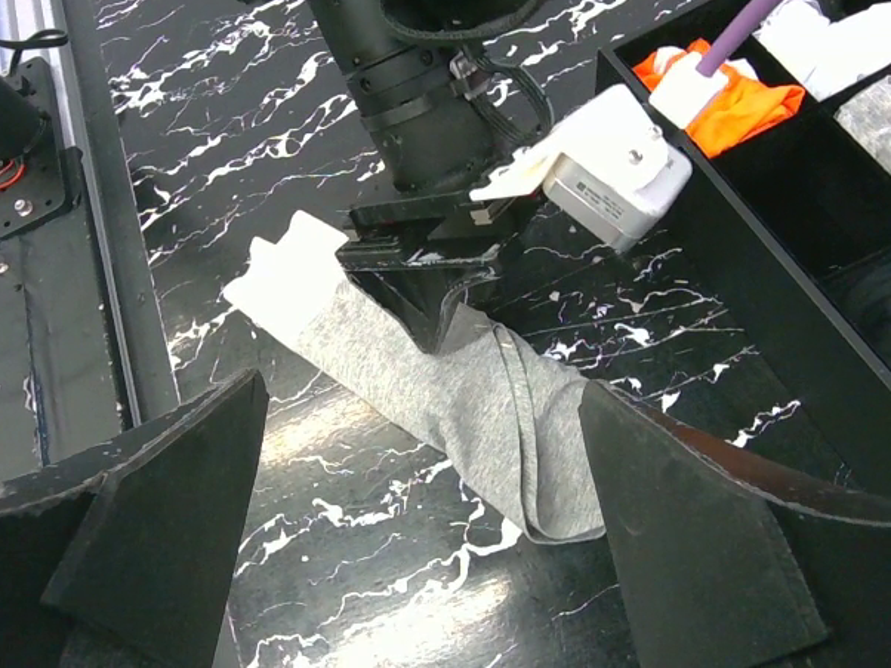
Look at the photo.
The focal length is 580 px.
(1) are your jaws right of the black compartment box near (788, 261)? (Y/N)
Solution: N.
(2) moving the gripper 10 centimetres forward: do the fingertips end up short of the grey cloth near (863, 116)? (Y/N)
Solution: Y.
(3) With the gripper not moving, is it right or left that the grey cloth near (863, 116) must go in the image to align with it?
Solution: Left.
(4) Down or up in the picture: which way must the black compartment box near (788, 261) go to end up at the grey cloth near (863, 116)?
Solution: Up.
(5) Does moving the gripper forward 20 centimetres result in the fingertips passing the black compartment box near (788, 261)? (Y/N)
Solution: Y.
